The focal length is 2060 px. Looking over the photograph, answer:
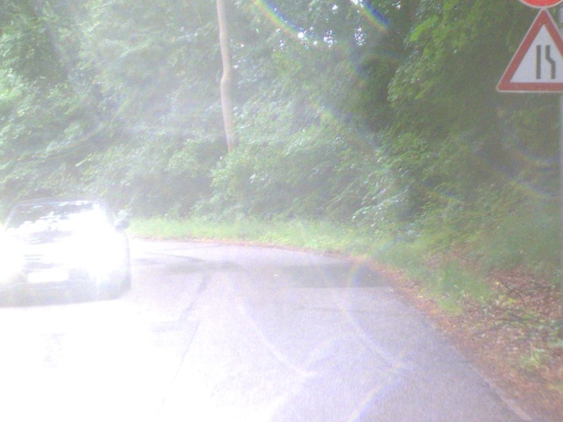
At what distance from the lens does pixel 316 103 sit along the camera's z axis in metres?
67.2

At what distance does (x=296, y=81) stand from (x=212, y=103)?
8.10 m

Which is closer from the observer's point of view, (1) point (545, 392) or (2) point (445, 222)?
(1) point (545, 392)

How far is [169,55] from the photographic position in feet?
256

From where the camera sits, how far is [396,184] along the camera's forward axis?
55.0 m

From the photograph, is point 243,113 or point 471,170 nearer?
point 471,170

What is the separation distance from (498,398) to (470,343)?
4.54 metres

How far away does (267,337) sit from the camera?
19.4 metres

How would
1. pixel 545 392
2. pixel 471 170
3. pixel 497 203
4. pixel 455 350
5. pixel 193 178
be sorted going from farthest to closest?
1. pixel 193 178
2. pixel 471 170
3. pixel 497 203
4. pixel 455 350
5. pixel 545 392

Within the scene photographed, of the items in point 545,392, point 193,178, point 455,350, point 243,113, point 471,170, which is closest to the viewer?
point 545,392

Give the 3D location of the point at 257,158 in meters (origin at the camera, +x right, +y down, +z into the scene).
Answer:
(-0.78, -1.68, 66.08)

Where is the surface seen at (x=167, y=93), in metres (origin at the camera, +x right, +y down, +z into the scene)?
(-4.26, -4.37, 77.28)

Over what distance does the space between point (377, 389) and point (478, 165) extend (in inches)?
1251

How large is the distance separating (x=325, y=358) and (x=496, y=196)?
29.8 metres

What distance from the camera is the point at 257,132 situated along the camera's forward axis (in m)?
68.1

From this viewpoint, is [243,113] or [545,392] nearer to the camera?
[545,392]

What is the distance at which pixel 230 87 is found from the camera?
71295mm

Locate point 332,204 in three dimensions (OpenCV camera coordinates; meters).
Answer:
(1.58, -0.21, 63.35)

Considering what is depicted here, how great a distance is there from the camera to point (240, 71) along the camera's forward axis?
70484 mm

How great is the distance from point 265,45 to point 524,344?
177ft

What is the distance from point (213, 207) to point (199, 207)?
3.33m

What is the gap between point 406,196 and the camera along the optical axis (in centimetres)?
5226

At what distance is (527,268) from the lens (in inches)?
1211
